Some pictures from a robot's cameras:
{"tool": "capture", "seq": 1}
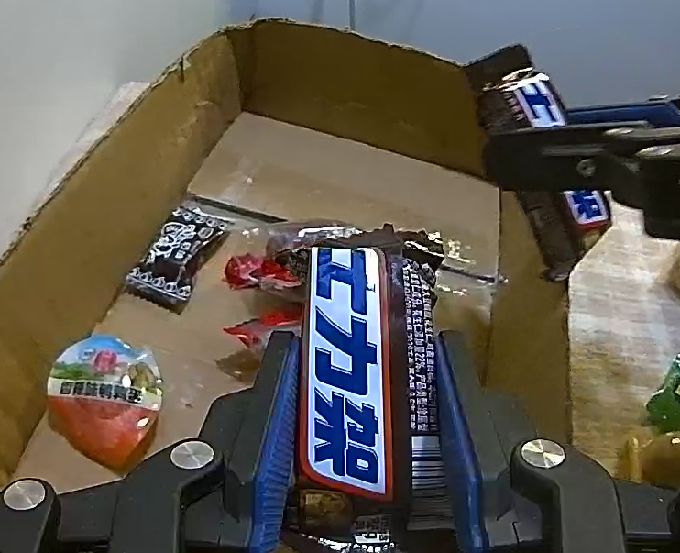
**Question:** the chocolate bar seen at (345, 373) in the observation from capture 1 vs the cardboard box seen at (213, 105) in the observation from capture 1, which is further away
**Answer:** cardboard box

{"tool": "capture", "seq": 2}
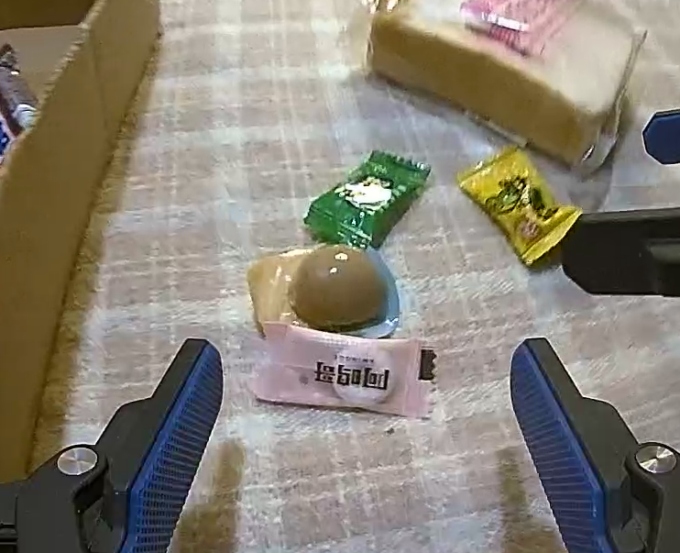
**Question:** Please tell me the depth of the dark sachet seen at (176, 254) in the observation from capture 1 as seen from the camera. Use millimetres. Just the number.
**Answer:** 231

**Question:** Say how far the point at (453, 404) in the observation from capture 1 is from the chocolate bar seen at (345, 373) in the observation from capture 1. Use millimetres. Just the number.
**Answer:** 24

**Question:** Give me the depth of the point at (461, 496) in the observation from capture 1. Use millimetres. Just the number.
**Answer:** 83

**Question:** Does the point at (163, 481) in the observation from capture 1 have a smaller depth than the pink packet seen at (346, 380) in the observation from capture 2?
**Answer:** Yep

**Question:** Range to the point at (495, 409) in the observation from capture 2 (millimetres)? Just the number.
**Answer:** 157

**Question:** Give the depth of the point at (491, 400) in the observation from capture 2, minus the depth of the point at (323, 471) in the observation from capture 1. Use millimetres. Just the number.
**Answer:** 57

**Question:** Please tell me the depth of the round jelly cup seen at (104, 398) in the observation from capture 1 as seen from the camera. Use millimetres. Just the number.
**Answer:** 172

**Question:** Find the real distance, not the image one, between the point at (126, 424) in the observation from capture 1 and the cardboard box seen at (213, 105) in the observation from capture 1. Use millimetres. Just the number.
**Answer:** 172

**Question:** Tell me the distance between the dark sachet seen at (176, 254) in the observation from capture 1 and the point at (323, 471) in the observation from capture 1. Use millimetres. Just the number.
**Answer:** 152

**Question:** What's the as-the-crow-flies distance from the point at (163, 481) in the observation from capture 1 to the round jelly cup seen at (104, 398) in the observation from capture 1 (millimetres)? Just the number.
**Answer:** 107

